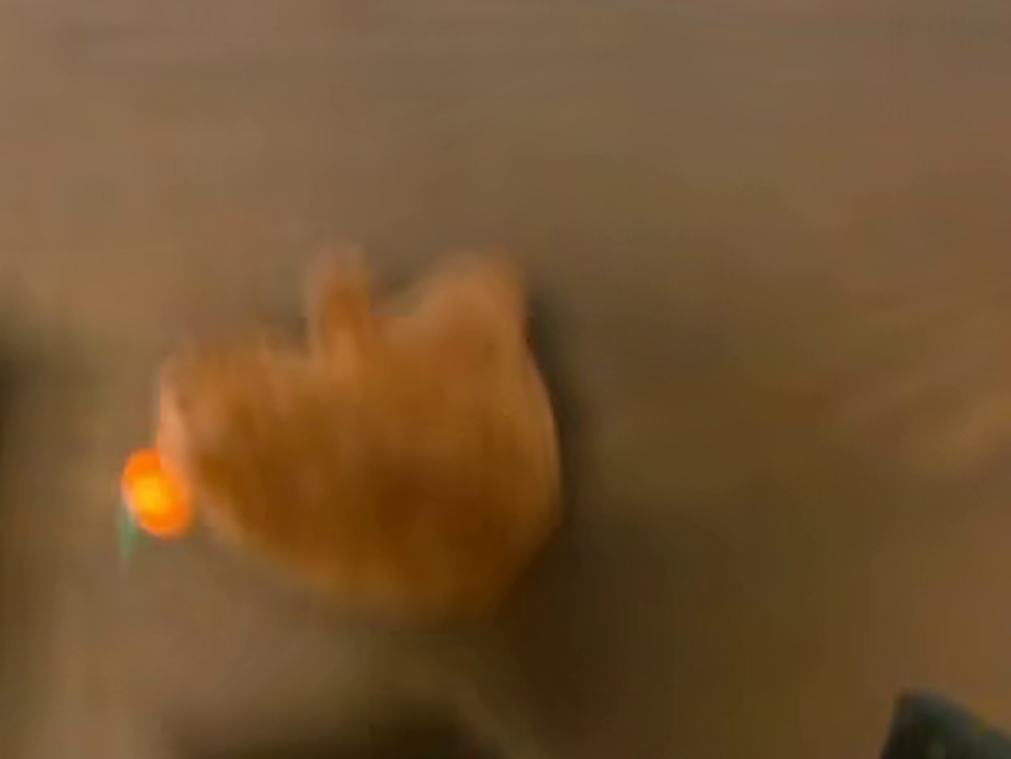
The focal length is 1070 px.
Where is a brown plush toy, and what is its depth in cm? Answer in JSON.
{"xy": [358, 446], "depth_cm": 27.8}
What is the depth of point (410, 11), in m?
0.467
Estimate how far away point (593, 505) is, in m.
0.341
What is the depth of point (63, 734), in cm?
31.5
